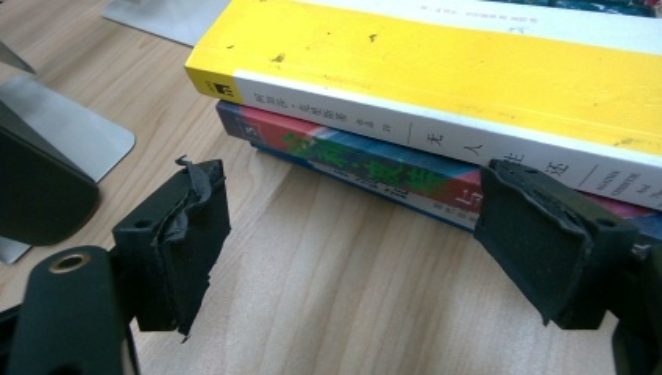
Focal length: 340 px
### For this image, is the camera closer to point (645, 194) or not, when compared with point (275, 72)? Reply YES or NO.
YES.

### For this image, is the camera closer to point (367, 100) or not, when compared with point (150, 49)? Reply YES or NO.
YES.

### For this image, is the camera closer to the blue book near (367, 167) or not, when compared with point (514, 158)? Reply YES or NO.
NO.

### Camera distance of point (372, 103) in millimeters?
100 millimetres.

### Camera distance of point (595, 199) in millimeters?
87 millimetres.

